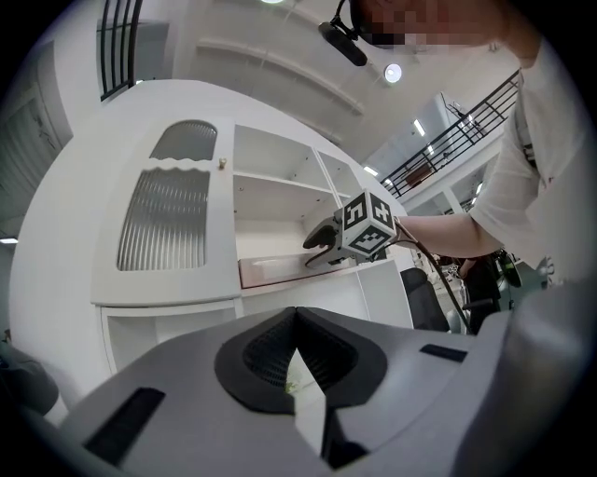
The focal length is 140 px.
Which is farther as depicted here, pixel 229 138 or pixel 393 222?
pixel 229 138

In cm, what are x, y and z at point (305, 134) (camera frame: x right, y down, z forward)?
(7.0, -107.5, 126.0)

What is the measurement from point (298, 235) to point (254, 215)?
0.223 m

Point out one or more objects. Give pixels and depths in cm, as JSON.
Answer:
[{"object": "box", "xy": [271, 271], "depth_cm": 28.3}]

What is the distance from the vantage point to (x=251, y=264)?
266 mm

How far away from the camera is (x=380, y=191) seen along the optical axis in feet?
5.499

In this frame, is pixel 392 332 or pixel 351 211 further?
pixel 351 211

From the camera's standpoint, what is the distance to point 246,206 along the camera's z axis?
48.0 cm

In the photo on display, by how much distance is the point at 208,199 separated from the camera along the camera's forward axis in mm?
265

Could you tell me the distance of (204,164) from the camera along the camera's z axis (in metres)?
0.290

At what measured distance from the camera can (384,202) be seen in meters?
0.214

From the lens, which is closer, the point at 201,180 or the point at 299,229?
the point at 201,180

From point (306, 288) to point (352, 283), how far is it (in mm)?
309

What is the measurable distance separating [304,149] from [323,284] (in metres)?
0.660

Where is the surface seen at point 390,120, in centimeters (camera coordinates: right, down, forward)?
(304.0, -391.6, 334.8)

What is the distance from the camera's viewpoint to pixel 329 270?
367 mm

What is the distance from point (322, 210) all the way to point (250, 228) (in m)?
0.309

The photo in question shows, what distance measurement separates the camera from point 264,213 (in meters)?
0.553
